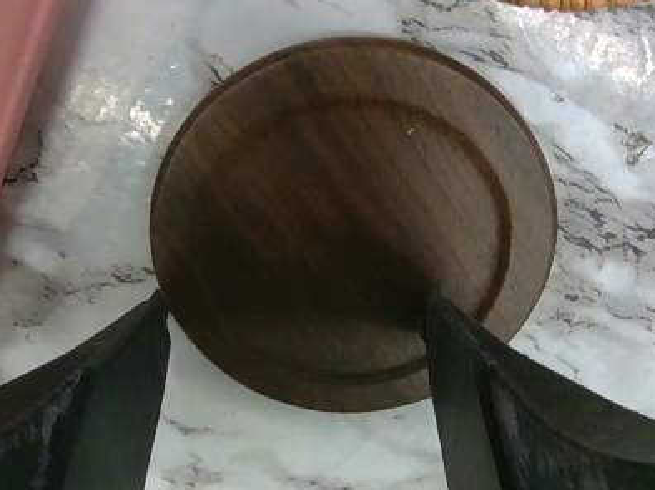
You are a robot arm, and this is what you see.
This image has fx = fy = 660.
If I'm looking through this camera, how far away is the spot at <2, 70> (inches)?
Around 5.1 inches
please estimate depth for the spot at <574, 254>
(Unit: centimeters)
Around 15.3 centimeters
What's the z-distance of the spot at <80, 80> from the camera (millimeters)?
Around 135 millimeters
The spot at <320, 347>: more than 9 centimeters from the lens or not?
Yep
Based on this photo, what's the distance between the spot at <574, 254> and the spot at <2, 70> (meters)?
Around 0.132 meters
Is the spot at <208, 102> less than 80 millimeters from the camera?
Nope
